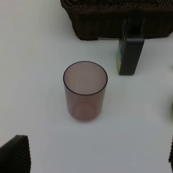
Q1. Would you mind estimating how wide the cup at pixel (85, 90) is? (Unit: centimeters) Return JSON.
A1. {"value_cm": 7.0}

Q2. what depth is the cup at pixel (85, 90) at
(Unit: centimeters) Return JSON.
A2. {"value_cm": 40.5}

